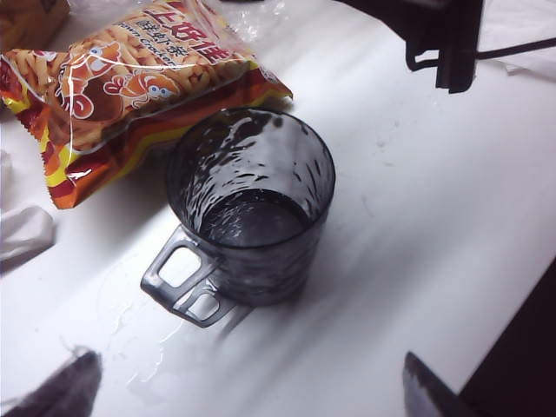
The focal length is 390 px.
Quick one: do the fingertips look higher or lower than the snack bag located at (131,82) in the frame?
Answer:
Lower
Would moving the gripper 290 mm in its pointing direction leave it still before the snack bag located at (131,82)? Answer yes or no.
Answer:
No
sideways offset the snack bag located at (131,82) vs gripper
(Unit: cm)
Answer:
Left: 8.6 cm
